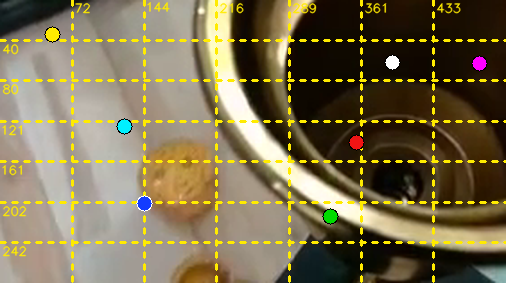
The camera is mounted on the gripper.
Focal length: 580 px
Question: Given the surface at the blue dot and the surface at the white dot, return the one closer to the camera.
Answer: The surface at the white dot.

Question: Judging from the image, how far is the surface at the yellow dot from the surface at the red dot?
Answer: 61.2 centimetres.

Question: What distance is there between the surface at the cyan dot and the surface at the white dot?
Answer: 49.1 centimetres.

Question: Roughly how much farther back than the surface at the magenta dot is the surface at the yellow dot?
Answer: 56.4 centimetres.

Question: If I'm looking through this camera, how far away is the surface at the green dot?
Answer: 5.9 centimetres.

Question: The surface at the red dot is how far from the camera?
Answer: 10.4 centimetres.

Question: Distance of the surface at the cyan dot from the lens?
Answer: 57.1 centimetres.

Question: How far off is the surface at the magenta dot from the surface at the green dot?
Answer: 5.2 centimetres.

